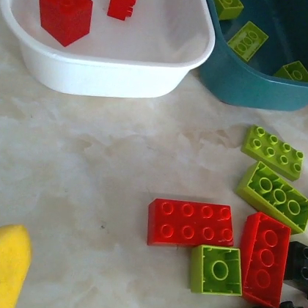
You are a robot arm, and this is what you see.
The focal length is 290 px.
**Say the move that gets the fingers lined up with the small lime green square brick @ (x=216, y=270).
Options: 3 centimeters to the left / 11 centimeters down | 3 centimeters to the left / 11 centimeters up | 3 centimeters to the right / 11 centimeters up | 3 centimeters to the right / 11 centimeters down**
3 centimeters to the right / 11 centimeters down

**Tell me the distance from the viewpoint to the white tub @ (x=110, y=79).
Options: 14 centimeters | 22 centimeters**
22 centimeters

**For the fingers to point straight at the white tub @ (x=110, y=79), how much horizontal and vertical travel is needed?
Options: 5 centimeters to the right / 1 centimeter up | 5 centimeters to the left / 1 centimeter up**
5 centimeters to the left / 1 centimeter up

